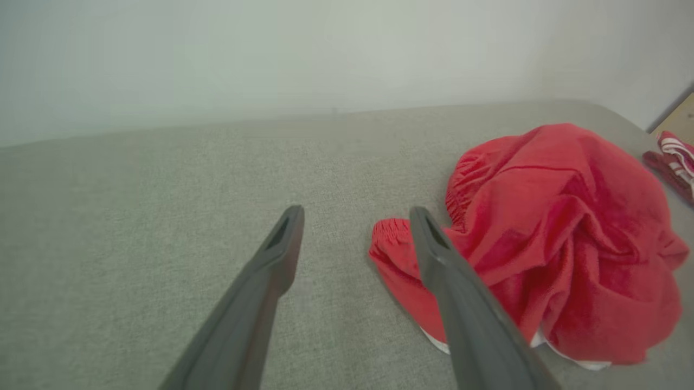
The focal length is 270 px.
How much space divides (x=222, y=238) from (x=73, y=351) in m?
0.11

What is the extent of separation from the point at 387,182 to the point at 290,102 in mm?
328

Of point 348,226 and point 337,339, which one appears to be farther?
point 348,226

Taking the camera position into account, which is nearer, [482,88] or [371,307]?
[371,307]

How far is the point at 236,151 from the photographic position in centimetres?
27.3

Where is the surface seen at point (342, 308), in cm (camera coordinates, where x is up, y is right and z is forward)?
(-6.9, -0.3, 17.5)

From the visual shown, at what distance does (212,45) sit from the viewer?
395 millimetres

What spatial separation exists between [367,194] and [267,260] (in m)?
0.17

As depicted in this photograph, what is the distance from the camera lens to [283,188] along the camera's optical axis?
0.24m

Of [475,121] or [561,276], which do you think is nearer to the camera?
[561,276]

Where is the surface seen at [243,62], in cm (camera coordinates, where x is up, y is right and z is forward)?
(23.8, -17.2, 42.4)

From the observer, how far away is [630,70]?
0.68 meters

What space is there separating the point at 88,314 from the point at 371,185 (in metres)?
0.23

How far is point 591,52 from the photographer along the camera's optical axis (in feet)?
1.98

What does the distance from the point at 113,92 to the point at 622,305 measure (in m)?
0.62

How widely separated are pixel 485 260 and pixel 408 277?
0.155ft

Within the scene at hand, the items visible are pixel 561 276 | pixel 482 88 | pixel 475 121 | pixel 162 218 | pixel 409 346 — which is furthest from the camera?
pixel 482 88

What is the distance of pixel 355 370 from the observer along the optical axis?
0.15m

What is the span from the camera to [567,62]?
0.61 metres

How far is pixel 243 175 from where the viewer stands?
248 mm

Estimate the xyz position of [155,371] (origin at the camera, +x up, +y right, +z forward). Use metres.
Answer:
(-0.093, -0.108, 0.141)

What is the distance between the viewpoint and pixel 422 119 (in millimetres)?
366

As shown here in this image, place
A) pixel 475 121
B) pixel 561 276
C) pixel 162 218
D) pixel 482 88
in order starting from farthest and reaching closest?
pixel 482 88, pixel 475 121, pixel 162 218, pixel 561 276
